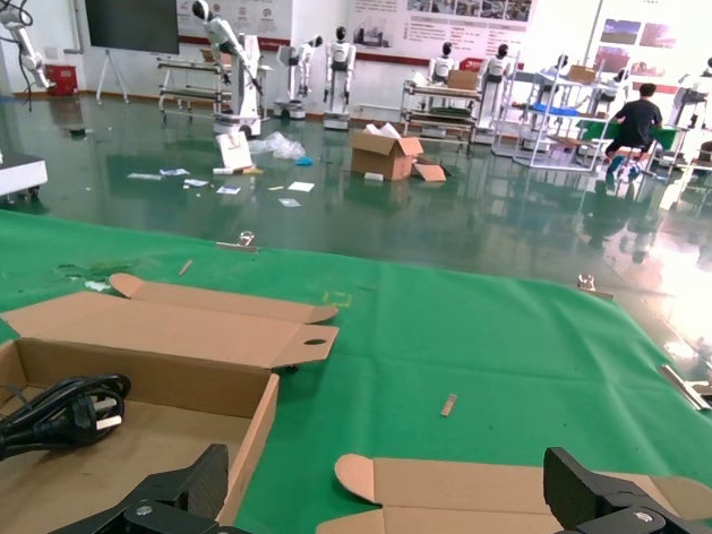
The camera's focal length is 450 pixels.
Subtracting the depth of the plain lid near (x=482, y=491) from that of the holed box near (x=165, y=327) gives 0.12 metres.
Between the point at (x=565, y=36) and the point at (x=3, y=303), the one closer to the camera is the point at (x=3, y=303).
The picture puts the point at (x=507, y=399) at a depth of 0.46 metres.
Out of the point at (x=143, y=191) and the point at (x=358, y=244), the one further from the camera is the point at (x=143, y=191).
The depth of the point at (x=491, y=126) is 5.42 metres.
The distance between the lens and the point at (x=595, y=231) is 3.41 metres.
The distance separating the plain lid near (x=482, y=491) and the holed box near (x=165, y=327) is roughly 0.34 metres.
